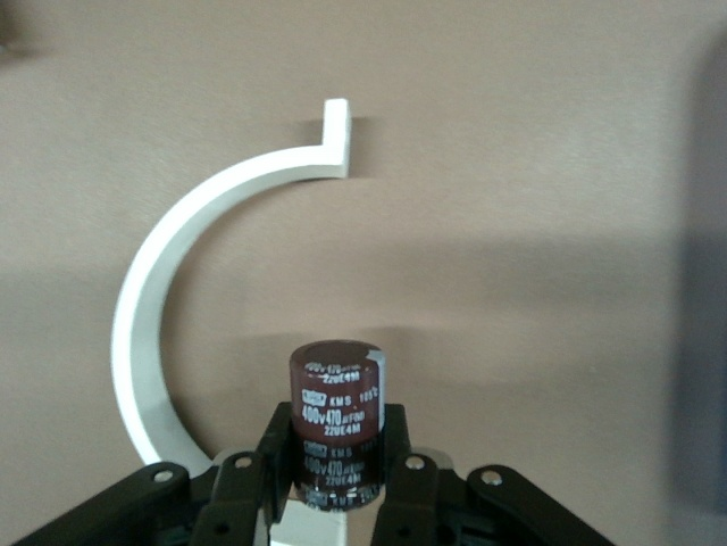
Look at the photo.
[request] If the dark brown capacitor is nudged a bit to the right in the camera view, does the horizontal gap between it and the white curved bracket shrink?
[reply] no
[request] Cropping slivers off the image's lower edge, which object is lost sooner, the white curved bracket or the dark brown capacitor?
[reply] the dark brown capacitor
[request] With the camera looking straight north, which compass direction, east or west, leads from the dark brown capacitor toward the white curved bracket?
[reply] west
